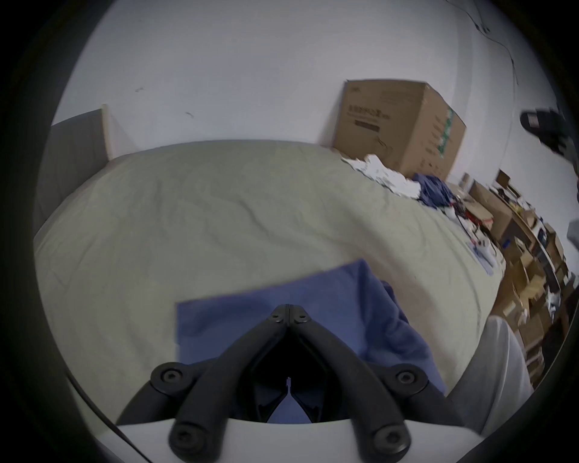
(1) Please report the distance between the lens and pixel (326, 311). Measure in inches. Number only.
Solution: 7.1
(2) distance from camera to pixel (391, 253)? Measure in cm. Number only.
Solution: 27.9
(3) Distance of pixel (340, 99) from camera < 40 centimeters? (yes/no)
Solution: no
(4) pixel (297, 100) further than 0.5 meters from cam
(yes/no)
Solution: yes
